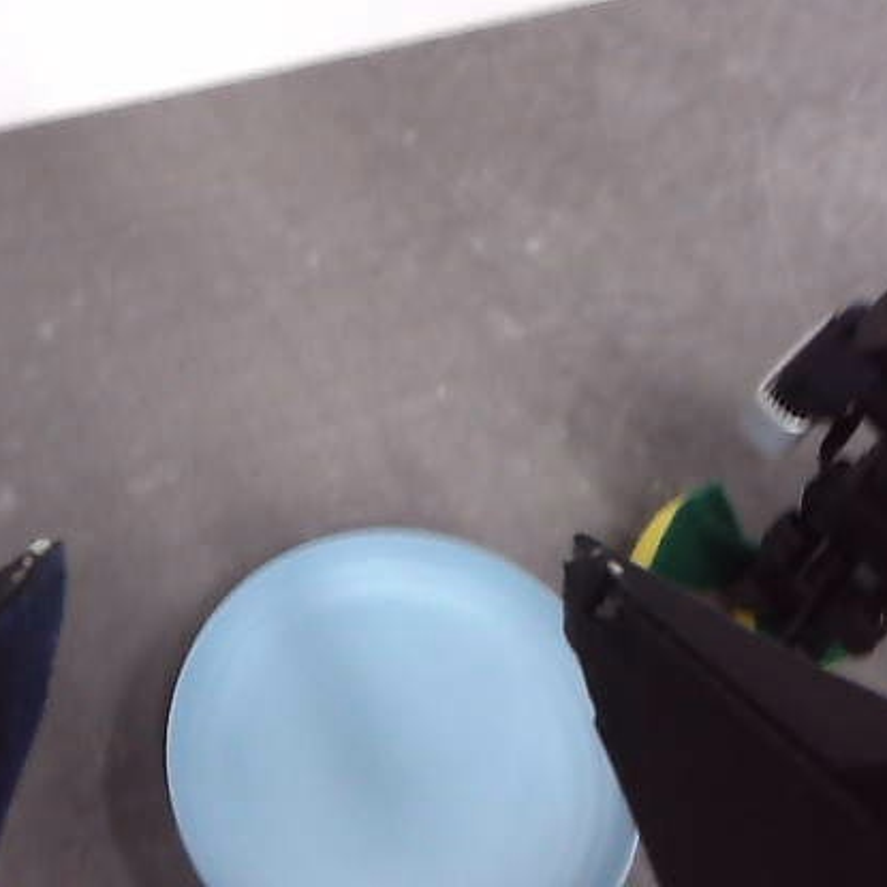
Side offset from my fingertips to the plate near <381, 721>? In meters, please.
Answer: Estimate: 0.030 m to the right.
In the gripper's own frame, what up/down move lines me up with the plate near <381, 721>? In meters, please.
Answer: The gripper should go 0.234 m down.
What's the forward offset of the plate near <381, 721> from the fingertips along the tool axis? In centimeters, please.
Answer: Approximately 24.8 cm.
